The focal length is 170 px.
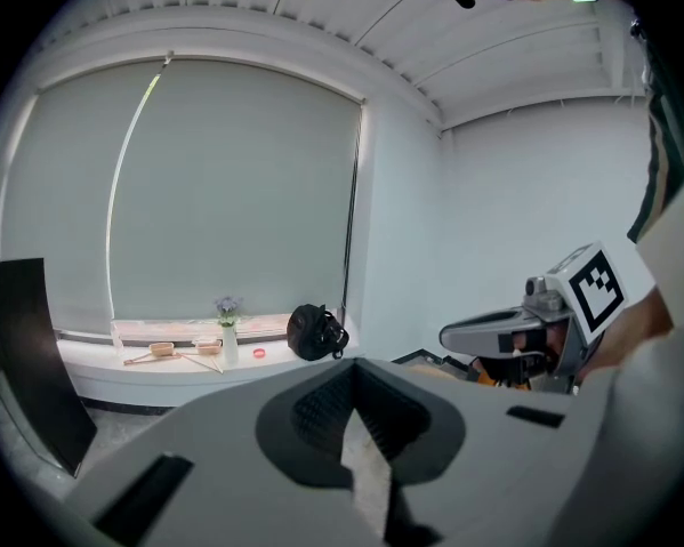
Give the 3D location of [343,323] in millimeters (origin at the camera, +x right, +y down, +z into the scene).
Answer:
(8, 462, 1547)

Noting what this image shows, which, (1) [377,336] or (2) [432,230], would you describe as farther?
(2) [432,230]

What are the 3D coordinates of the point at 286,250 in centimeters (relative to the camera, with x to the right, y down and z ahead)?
(-40.3, -16.5, 121.2)

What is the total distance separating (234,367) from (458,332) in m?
1.210

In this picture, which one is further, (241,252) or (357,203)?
(357,203)

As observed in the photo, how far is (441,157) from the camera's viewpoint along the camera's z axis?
5.371 ft

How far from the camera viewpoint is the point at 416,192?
4.828 ft

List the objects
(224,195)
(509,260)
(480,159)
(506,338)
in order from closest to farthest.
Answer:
(506,338) < (224,195) < (509,260) < (480,159)

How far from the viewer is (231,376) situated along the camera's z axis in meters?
0.880

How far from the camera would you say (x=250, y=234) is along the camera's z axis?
1.076m

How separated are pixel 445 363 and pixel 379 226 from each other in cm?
168.6

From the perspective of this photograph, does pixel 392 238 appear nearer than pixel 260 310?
No

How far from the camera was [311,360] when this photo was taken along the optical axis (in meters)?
1.090

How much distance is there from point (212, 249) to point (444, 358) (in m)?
2.356

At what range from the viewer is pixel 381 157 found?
123.8cm

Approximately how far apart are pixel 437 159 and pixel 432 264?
122.3 centimetres

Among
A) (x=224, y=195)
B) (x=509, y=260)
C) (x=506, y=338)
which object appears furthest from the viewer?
(x=509, y=260)

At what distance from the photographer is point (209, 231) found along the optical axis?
0.941m

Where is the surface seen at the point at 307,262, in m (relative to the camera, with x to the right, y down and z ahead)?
(-0.262, -0.088, 1.307)

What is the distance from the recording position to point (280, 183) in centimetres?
111.4

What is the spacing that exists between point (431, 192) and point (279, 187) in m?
1.469

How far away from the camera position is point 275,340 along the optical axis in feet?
4.231

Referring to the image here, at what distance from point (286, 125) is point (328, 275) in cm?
123.3
